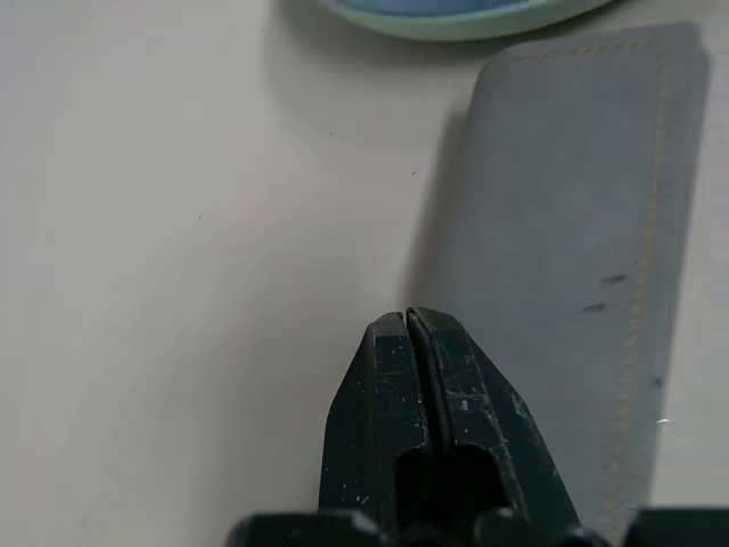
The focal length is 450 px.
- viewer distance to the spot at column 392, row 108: 6 inches
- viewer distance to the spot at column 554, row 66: 5 inches
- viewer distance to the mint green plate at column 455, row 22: 5 inches
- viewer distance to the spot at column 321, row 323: 6 inches
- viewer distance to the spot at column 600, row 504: 4 inches
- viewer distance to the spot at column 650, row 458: 4 inches
